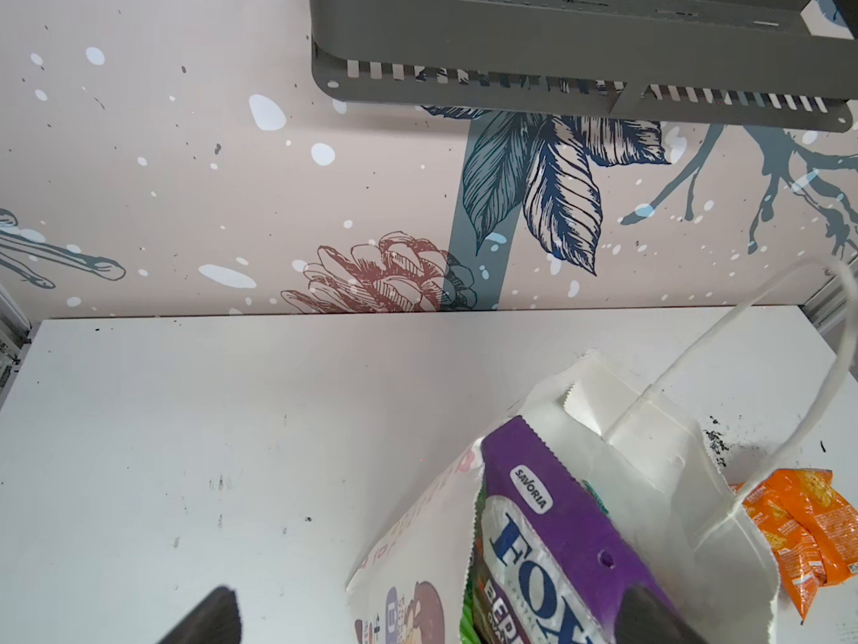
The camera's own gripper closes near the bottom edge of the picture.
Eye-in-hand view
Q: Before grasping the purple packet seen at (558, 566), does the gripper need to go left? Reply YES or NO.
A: NO.
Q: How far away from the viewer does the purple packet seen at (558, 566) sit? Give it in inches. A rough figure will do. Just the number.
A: 7
